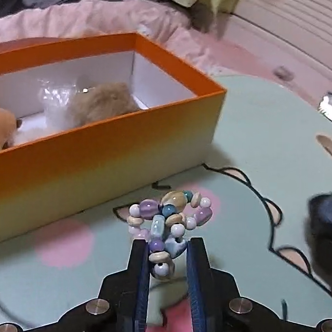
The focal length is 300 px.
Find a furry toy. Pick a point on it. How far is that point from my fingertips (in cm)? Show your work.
Where the fingertips would meet: at (167, 244), depth ≈ 13.1 cm
Furry toy: at (102, 103), depth ≈ 21.4 cm
Ahead = object depth − fingertip depth = 21.4 − 13.1 = 8.3 cm
Right of the fingertips ≈ -4.8 cm
Down from the fingertips ≈ -8.2 cm
Distance = √(ahead² + right² + down²) = √(8.3² + (-4.8)² + (-8.2)²) = 12.6 cm
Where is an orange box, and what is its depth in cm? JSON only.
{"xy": [51, 171], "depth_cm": 14.6}
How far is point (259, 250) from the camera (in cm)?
18.5
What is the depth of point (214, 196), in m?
0.215
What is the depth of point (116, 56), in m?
0.254
